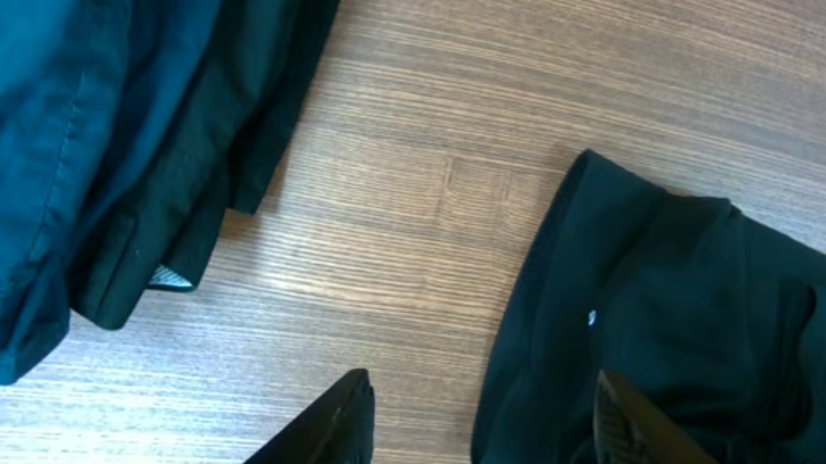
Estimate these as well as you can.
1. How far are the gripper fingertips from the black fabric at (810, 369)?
about 33.4 centimeters
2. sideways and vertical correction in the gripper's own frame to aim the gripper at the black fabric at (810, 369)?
right by 21.5 centimeters, then down by 17.1 centimeters
